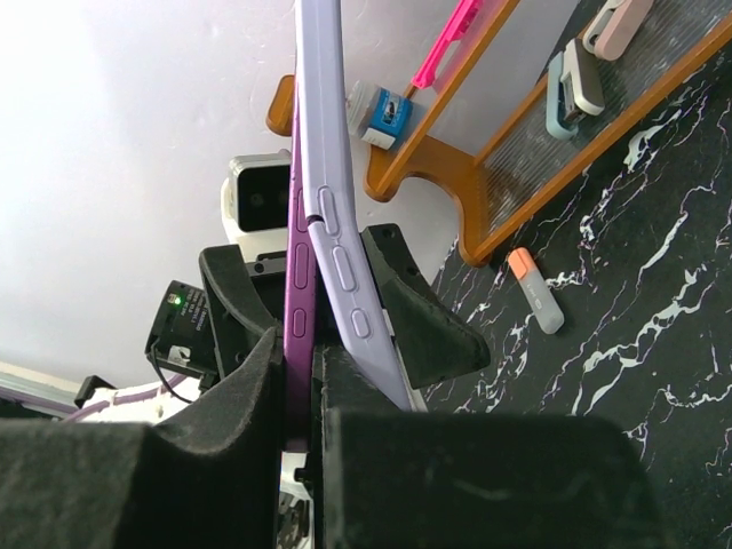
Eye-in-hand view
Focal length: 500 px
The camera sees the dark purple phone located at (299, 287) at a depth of 13 cm.
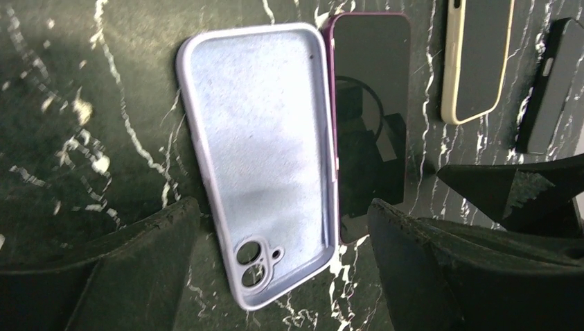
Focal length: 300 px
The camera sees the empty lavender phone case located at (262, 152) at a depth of 16 cm.
